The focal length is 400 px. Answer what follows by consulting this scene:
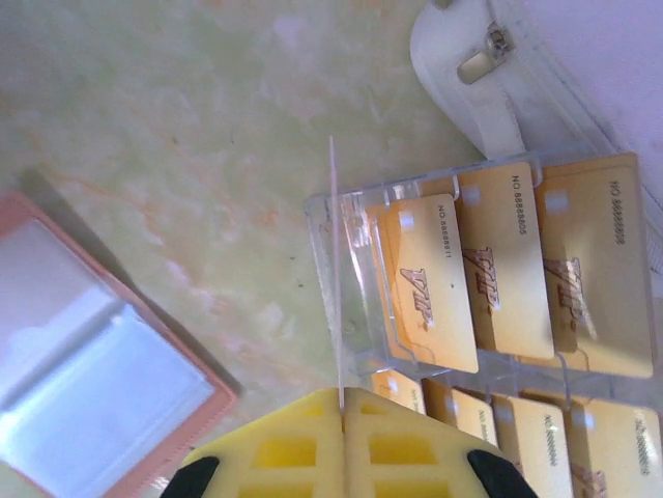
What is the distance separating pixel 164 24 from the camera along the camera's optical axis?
0.214 meters

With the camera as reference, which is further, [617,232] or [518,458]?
[518,458]

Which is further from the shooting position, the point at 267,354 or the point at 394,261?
the point at 267,354

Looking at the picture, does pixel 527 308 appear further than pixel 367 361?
No

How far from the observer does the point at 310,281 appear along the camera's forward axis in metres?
0.242

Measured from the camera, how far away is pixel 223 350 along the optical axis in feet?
0.765

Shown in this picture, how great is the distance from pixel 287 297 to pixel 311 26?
6.21 inches

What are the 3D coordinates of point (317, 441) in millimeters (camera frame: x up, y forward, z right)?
(-33, 69, -3)

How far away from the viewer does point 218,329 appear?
232 millimetres

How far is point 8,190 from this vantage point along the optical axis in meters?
0.204

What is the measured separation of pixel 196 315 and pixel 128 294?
3.8cm

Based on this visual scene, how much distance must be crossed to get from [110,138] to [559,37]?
8.58 inches

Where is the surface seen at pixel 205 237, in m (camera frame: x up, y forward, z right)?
(0.007, 0.227, -0.072)

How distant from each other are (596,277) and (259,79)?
19.5 cm

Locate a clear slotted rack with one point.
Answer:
(358,311)

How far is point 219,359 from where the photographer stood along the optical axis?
0.233 m

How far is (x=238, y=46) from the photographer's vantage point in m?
0.223

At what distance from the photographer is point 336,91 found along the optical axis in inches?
9.34
